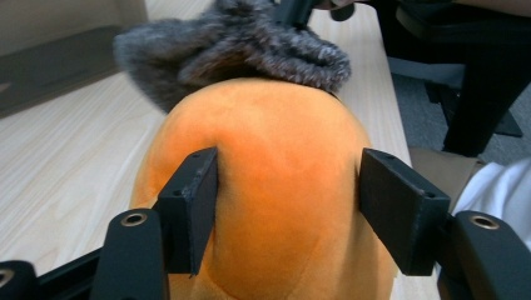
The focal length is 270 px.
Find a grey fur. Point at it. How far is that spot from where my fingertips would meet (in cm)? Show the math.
Where the fingertips would meet: pixel (290, 165), depth ≈ 11.2 cm
Grey fur: pixel (178, 55), depth ≈ 13.9 cm
Ahead = object depth − fingertip depth = 13.9 − 11.2 = 2.7 cm
Right of the fingertips ≈ -5.5 cm
Down from the fingertips ≈ -5.5 cm
Total distance = √(ahead² + right² + down²) = √(2.7² + (-5.5)² + (-5.5)²) = 8.2 cm
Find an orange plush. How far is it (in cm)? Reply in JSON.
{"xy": [296, 248], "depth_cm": 9.0}
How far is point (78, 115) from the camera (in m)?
0.252
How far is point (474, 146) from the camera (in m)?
0.446
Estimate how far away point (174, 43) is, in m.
0.134
